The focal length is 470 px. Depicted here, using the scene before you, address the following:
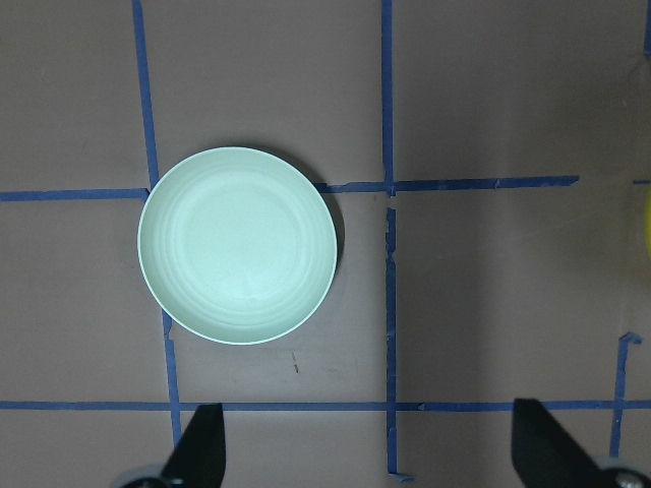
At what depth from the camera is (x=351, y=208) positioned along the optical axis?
48.2 cm

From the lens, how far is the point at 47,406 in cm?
54.1

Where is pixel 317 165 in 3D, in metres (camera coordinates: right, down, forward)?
(-0.010, -0.082, 0.477)

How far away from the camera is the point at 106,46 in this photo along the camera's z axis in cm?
46.8

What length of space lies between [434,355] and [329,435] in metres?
0.150

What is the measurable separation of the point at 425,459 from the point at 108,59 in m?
0.539

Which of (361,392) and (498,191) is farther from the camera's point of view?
(361,392)

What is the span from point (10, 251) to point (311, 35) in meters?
0.394

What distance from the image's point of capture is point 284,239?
19.18 inches

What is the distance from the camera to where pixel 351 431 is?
52.6 centimetres

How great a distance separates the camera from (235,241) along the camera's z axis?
49.0 centimetres

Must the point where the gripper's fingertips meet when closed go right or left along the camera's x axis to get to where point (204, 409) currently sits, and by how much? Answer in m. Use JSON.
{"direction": "left", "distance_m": 0.049}

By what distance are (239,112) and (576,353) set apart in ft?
1.407

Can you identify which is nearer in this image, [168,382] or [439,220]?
[439,220]

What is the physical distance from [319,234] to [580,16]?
1.050 ft

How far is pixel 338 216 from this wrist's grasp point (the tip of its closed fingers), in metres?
0.336

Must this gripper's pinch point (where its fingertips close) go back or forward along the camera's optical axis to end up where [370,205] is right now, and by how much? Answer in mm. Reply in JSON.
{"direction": "forward", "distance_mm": 320}

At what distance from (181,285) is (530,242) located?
1.187ft

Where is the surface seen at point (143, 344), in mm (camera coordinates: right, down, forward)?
(-203, 109, 521)

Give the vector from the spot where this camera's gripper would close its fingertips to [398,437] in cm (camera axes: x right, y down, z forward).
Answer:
(6.5, 15.6, 36.4)

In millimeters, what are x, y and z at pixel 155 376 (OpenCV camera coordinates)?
(-193, 146, 527)

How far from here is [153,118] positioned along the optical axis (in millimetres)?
477

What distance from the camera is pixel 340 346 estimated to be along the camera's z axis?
0.509 m

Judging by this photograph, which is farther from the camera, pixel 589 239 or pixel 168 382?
pixel 168 382

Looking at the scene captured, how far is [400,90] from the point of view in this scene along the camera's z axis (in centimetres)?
46.0
